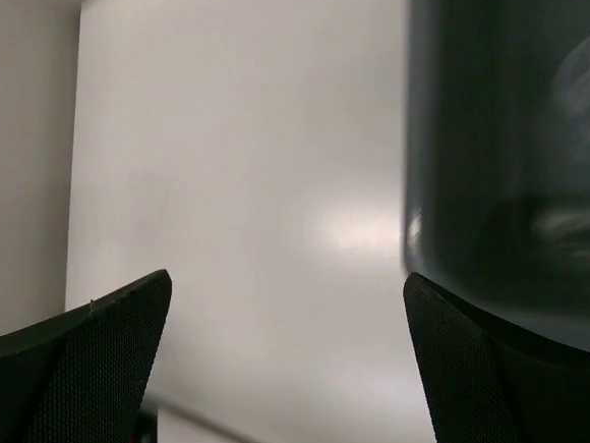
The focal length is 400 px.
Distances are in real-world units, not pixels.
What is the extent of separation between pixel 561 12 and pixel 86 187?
0.75 m

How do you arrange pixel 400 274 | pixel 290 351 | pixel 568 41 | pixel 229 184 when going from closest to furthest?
pixel 568 41 < pixel 400 274 < pixel 290 351 < pixel 229 184

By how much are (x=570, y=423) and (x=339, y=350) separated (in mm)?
359

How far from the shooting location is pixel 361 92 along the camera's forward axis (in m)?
0.40

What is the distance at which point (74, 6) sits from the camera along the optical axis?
0.83m

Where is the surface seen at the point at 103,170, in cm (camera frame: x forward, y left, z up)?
(71.3, 34.1, 9.0)

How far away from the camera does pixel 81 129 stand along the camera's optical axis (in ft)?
2.53

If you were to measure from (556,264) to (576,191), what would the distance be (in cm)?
5.4

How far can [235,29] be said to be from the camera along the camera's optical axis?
51.5cm

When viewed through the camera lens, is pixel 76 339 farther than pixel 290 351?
No

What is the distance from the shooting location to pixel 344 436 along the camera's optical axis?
393mm

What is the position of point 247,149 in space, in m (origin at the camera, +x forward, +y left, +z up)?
(0.491, 0.058, 0.088)

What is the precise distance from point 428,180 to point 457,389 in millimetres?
131

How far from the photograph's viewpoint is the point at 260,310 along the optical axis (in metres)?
0.47

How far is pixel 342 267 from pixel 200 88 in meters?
0.33

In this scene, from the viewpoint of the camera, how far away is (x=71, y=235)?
0.79 m

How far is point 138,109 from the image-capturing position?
0.65 metres

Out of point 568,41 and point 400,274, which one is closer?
point 568,41

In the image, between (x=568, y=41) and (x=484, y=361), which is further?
(x=568, y=41)

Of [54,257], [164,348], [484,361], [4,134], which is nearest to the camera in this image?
[484,361]

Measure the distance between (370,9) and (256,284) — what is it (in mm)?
319

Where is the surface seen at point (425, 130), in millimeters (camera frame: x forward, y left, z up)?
(210, -69, 48)

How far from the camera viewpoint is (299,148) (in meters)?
0.44
